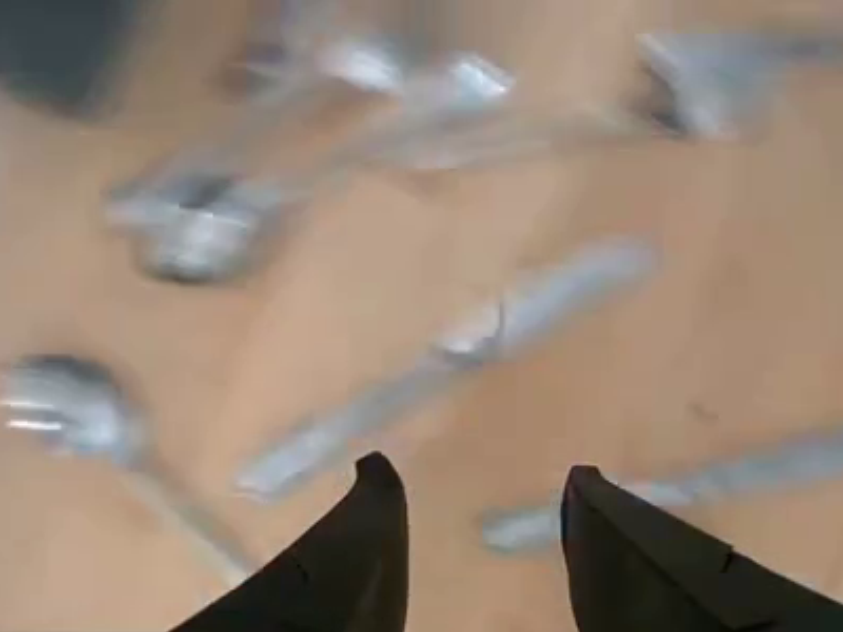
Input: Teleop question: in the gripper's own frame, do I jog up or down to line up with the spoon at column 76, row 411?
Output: down
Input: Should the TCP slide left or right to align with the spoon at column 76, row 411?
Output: left
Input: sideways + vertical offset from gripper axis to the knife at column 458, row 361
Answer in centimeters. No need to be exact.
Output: right by 1cm, down by 4cm
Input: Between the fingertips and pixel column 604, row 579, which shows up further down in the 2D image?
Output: pixel column 604, row 579
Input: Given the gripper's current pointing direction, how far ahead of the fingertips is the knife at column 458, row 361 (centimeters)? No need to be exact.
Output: 20cm
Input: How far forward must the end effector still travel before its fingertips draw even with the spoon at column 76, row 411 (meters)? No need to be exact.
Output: 0.19m
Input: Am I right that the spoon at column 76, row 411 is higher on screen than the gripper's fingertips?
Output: yes
